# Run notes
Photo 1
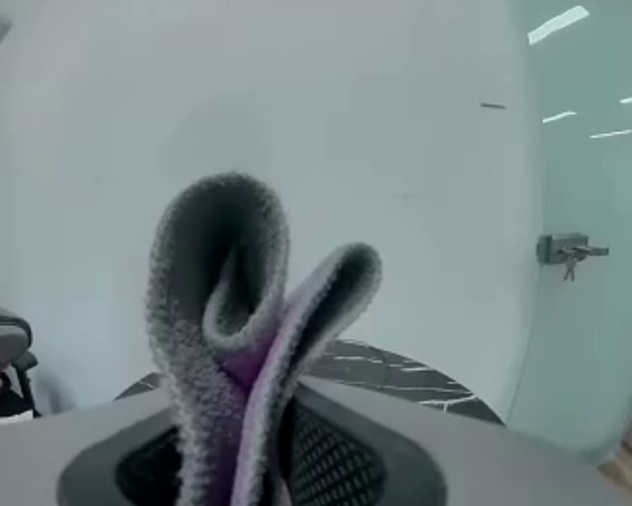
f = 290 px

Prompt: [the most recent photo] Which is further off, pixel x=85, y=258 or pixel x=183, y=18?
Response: pixel x=85, y=258

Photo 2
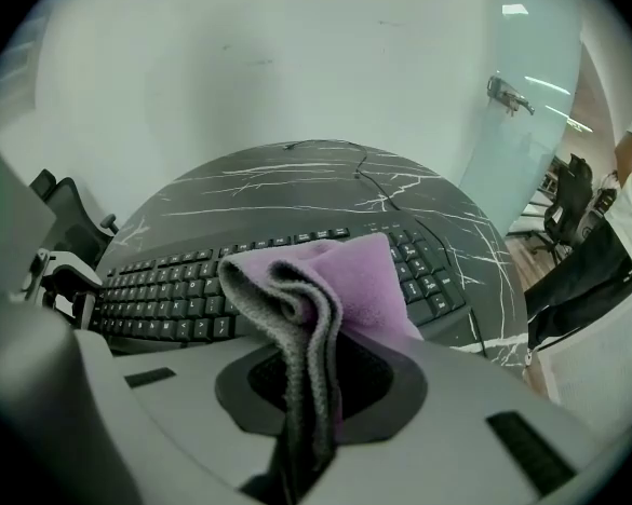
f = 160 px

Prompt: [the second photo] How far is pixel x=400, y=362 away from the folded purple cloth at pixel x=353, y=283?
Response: 45 millimetres

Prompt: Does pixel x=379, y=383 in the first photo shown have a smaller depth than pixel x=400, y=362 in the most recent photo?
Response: nope

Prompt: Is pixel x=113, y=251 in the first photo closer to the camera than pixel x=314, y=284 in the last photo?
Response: nope

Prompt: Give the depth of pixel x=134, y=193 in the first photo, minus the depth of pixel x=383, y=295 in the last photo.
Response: 688 millimetres

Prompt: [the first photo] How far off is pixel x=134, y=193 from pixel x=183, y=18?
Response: 584 millimetres

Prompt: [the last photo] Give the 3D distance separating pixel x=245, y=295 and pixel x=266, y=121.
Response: 605 millimetres

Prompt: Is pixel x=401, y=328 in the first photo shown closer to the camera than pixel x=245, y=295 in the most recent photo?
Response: nope

